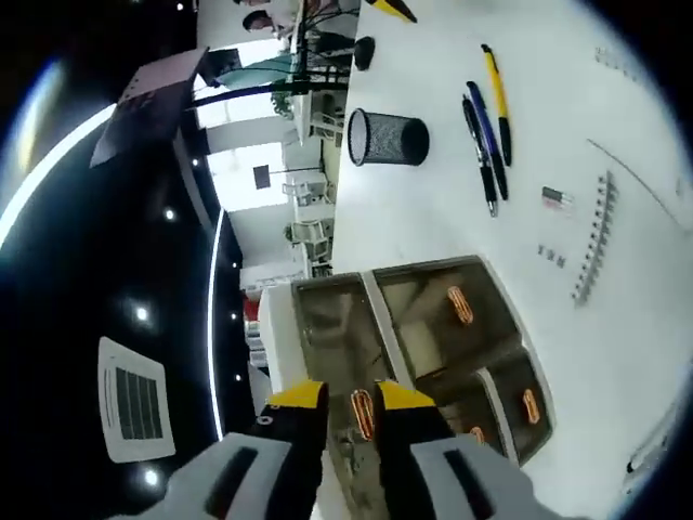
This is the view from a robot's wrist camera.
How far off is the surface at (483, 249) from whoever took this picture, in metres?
0.227
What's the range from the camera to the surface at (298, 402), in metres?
0.086
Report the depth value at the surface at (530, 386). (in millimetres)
144
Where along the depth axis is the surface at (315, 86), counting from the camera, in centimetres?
62.2
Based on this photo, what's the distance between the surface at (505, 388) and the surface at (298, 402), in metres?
0.169
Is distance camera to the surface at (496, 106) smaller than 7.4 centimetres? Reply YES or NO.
NO
